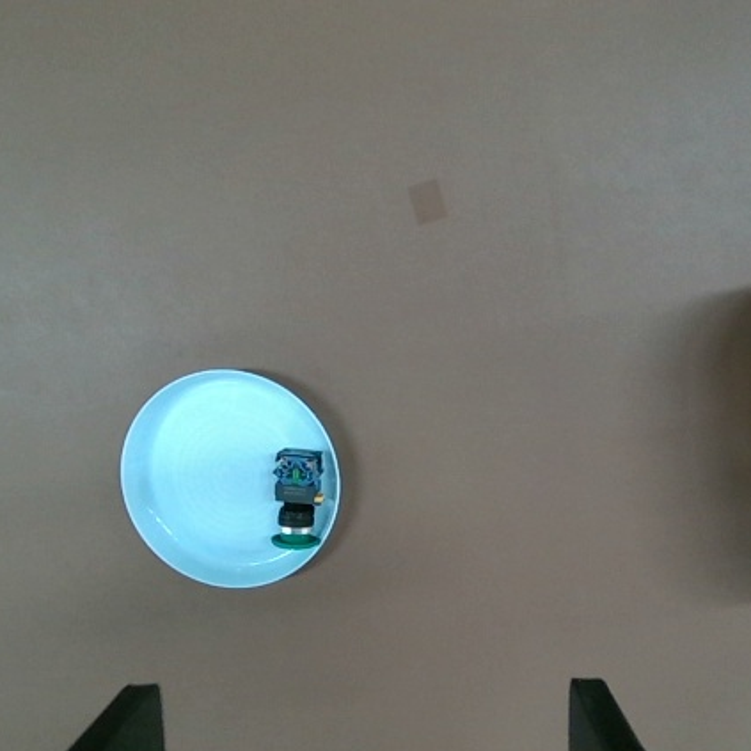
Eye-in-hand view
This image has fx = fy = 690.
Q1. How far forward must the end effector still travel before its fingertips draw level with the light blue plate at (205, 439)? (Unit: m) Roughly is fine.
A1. 0.42 m

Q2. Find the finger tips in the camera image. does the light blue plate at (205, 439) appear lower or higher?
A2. higher

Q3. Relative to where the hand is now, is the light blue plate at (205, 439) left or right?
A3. left

